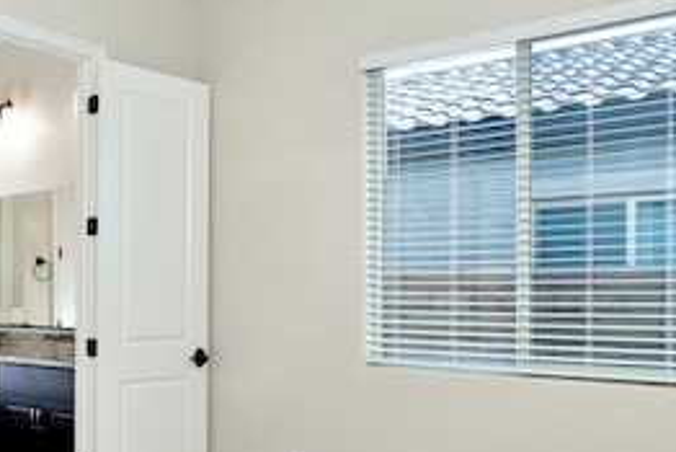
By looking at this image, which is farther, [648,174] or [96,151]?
[96,151]

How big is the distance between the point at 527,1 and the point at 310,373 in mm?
1857

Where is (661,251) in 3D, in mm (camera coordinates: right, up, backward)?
(1173, -105, -2979)

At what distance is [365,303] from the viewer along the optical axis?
11.7 ft

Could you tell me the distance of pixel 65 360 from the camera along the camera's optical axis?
4.26m

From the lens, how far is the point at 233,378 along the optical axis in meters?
3.96

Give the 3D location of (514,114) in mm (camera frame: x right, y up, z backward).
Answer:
(709, 440, -3337)

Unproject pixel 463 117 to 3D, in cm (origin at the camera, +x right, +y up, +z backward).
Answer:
(52, 45, -348)

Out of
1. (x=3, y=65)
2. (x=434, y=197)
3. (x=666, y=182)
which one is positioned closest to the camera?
(x=666, y=182)

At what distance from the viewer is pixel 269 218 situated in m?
3.91

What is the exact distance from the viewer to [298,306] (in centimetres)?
378

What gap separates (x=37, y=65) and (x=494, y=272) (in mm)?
3355

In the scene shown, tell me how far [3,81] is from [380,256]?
3129 mm

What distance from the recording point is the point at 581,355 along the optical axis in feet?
10.2

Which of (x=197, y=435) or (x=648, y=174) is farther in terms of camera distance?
(x=197, y=435)

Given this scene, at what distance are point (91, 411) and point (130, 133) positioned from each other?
1323 millimetres

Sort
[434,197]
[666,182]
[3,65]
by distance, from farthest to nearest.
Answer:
[3,65]
[434,197]
[666,182]

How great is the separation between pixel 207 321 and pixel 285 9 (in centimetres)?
161

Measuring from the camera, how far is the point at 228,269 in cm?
403

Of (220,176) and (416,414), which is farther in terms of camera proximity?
(220,176)

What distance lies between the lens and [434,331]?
3.47m

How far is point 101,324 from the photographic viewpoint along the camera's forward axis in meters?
3.55

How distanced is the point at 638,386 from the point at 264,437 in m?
1.78
